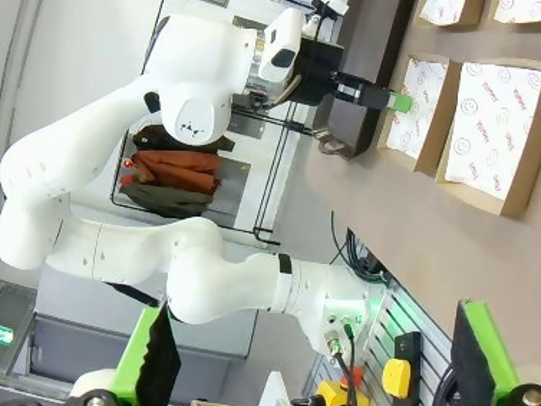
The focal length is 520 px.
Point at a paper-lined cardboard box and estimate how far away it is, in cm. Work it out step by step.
Pixel: (412, 137)
Opposite edges: (404, 167), (436, 56)
Size in pixels = √((436 - 404)² + (167 - 56)²) = 116 px
True size ≈ 15.1 cm
Distance from the camera = focal length · true size / size in pixels = 520 · 15.1 / 116 = 67.7 cm
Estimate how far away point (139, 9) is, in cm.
390.9
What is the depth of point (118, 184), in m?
3.923
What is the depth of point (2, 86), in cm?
344.4
